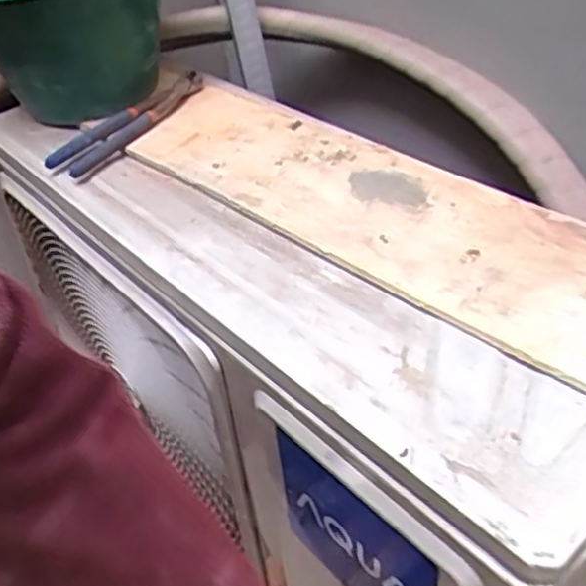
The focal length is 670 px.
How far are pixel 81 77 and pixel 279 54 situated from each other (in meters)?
0.30

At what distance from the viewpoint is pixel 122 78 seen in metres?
0.71

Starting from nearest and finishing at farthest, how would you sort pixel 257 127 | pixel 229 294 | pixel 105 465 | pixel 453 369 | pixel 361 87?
1. pixel 105 465
2. pixel 453 369
3. pixel 229 294
4. pixel 257 127
5. pixel 361 87

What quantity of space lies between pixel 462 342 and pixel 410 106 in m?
0.39

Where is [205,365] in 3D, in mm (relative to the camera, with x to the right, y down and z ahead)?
(-73, 60, 562)

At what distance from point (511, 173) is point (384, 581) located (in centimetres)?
44.9

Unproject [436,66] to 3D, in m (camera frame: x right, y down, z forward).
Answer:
(0.159, -0.250, 0.742)

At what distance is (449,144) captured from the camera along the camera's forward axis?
2.589ft

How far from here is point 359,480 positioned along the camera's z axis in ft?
1.49

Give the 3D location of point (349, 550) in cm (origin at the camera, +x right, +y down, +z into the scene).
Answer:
(4.2, 19.3, 52.2)

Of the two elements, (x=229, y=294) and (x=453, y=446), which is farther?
(x=229, y=294)

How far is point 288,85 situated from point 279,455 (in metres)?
0.55

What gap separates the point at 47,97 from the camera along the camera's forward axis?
2.270 ft

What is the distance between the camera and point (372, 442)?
43.4cm

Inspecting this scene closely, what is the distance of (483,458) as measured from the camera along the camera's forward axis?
0.41 meters

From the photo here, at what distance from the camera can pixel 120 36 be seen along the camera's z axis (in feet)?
2.21

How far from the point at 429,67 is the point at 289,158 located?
22.4 centimetres

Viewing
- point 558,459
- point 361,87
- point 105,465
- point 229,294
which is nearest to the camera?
point 105,465

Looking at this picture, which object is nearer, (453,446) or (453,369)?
(453,446)

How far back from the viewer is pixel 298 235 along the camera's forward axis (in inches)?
22.35

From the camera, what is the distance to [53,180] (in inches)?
26.56

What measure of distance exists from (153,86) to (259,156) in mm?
206

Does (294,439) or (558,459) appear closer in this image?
(558,459)
